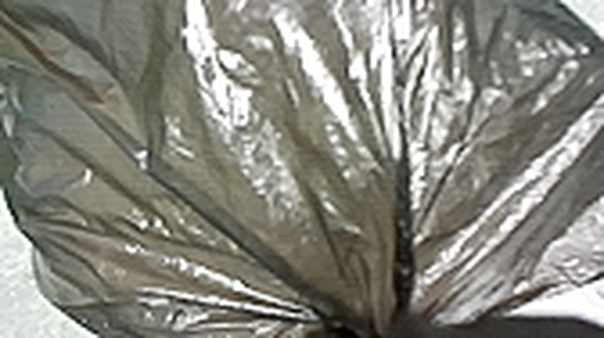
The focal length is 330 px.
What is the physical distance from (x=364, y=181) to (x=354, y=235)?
0.022m

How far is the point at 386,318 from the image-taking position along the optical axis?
12.3cm

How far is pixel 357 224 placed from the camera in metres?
0.132

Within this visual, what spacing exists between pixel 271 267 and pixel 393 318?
2.06 inches

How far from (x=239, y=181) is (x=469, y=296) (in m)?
0.102

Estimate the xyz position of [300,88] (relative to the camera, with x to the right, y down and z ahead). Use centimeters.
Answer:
(-0.1, -3.3, 13.3)

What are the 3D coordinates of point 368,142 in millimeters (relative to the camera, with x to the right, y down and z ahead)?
(27, -11, 132)

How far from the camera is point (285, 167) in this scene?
13.5cm

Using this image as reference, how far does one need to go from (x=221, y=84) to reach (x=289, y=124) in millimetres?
33

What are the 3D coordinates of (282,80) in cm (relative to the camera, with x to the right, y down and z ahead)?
(-0.8, -3.6, 13.3)

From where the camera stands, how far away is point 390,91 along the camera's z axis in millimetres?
129

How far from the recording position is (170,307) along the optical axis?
5.87 inches

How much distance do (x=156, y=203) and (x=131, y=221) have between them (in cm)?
1.6

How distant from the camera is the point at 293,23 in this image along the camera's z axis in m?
0.128

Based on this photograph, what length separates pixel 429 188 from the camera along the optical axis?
4.92 inches

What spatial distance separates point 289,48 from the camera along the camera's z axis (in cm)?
13.1

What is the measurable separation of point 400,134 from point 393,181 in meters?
0.021

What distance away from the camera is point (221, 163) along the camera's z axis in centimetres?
13.9
